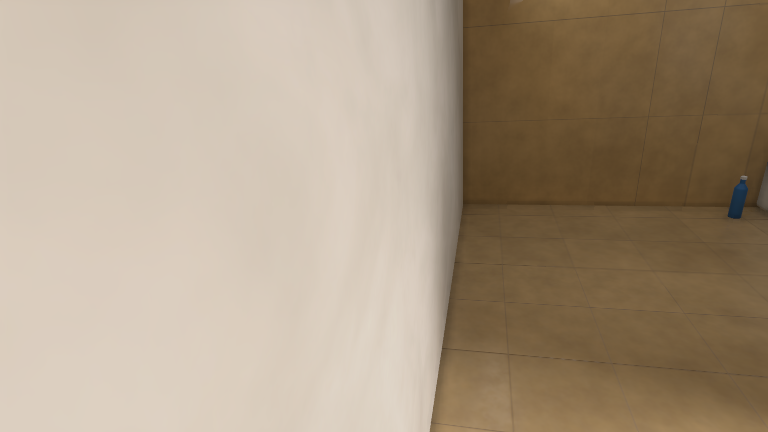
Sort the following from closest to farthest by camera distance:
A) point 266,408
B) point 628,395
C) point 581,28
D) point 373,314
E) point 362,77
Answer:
point 266,408, point 362,77, point 373,314, point 628,395, point 581,28

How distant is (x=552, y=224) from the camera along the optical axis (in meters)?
2.71

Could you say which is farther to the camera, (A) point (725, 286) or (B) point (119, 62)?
(A) point (725, 286)

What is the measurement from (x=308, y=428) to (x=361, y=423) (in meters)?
0.19

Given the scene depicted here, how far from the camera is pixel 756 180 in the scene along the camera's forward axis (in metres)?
2.68

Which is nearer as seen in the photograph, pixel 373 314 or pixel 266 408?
pixel 266 408

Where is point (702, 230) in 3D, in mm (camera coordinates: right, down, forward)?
(1854, 84, 2482)

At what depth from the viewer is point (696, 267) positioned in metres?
2.11

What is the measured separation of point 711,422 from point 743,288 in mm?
941

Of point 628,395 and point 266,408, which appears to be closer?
point 266,408

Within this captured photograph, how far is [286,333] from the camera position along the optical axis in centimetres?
33.9

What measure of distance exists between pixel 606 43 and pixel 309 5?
276.7 centimetres

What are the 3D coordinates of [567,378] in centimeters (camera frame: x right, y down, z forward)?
(63.7, 56.4, 148.1)

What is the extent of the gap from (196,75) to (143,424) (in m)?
0.17

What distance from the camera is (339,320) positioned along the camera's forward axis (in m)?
0.47

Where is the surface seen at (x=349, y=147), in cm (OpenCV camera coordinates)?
(-3.9, -7.8, 48.8)

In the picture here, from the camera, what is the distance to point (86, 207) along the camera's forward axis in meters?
0.17

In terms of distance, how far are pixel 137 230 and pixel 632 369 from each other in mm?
1722

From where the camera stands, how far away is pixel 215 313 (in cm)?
24.8

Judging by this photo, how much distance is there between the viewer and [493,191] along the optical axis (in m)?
3.08

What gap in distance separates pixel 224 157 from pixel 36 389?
0.14 meters

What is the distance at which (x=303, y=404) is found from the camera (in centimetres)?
37.4

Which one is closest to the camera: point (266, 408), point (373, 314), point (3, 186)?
point (3, 186)
